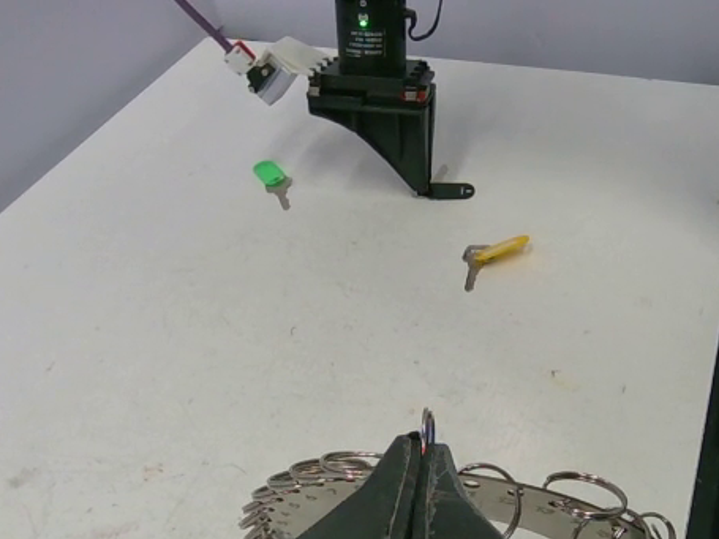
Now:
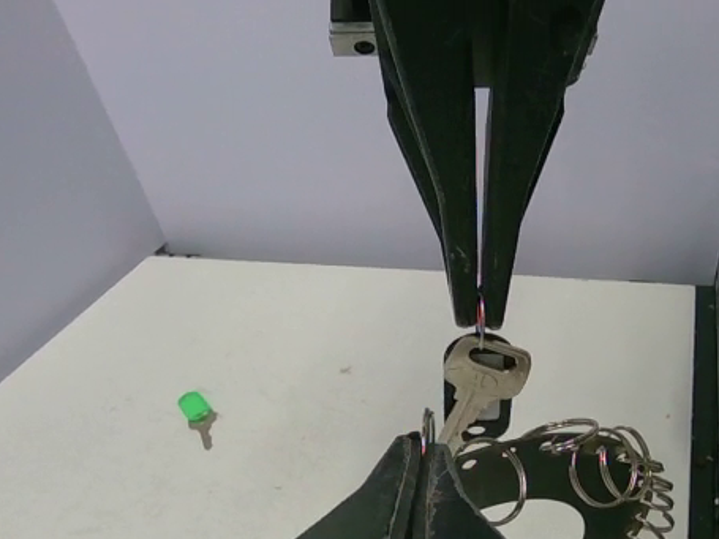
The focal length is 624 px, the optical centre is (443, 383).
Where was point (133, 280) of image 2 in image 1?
[193, 59]
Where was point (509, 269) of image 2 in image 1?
moved
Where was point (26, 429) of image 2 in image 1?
[110, 186]
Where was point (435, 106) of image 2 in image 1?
moved
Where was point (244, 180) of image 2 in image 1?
out of view
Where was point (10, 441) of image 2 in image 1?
[97, 196]
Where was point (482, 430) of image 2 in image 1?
moved
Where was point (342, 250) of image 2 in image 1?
hidden
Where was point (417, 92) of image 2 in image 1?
moved
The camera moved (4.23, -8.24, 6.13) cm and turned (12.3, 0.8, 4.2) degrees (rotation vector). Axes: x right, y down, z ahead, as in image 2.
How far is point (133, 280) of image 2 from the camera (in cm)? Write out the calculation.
Same point in image 1: (193, 59)
Lens distortion: small
Corrected for the turn = (193, 59) rotated by (-12.3, -0.8, -4.2) degrees = (186, 230)
Disparity in x = 186 - 133 = 53 px
Pixels from centre = 186 - 443 = -257 px
Depth = (focal length · move right - pixels from centre · move ahead) / disparity = (624 · 4.23 - (-257) · 6.13) / 53 = (2639.52 - (-1575.41)) / 53 = 4214.93 / 53 = 79.5 cm
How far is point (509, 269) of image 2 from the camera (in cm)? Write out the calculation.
Same point in image 1: it moved, so can't triangulate
Depth by eye ≈ 16.9 cm
